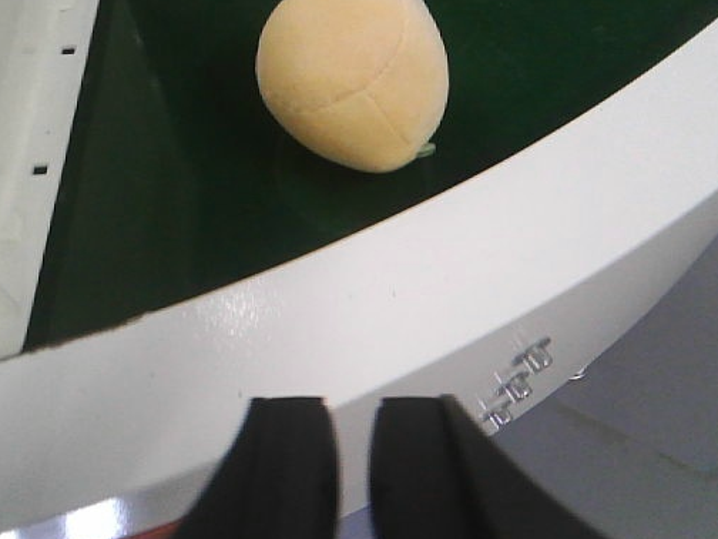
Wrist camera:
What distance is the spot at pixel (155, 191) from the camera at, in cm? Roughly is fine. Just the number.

34

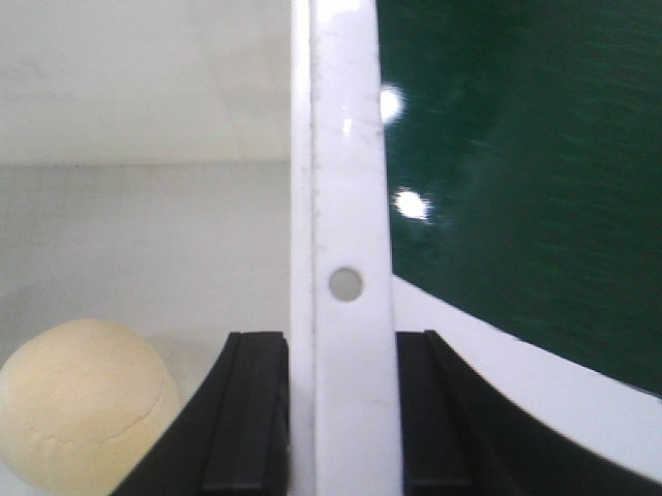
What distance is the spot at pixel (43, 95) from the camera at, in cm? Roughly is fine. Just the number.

28

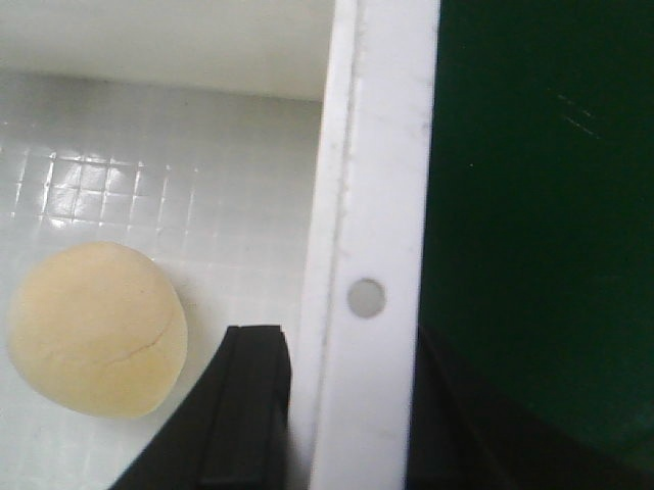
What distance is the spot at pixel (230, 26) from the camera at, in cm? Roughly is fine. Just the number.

24

